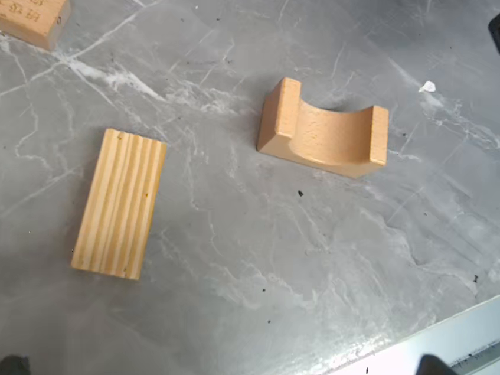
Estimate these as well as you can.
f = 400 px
Q1. How wide does the hand have to open to take the grooved slab?
A1. Roughly 0.03m

Q2. How far away does the grooved slab sit from the point where this was shot?
A2. Roughly 0.18m

